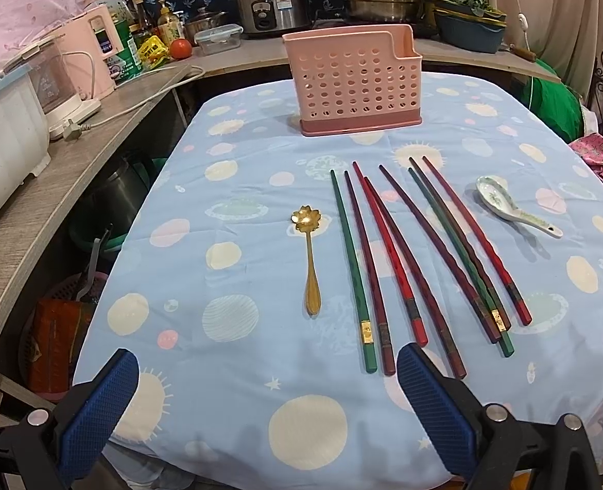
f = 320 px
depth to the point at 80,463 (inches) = 2
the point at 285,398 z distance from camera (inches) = 8
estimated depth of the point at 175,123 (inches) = 30
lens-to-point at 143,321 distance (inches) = 10
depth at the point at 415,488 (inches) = 6
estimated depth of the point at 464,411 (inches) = 3
